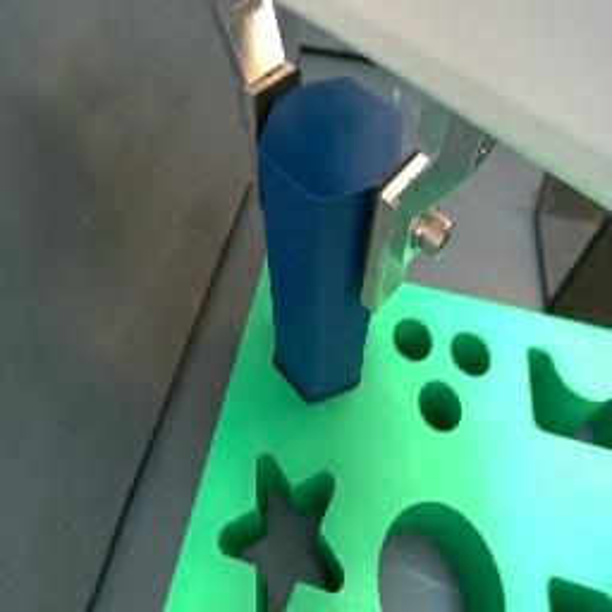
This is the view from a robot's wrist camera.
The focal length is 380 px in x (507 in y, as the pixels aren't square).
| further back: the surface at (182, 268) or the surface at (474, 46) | surface at (182, 268) |
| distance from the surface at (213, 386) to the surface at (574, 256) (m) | 0.281 |
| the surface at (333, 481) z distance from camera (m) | 0.179 |
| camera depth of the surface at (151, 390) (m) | 0.233 |
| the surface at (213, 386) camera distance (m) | 0.251 |
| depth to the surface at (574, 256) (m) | 0.286 |
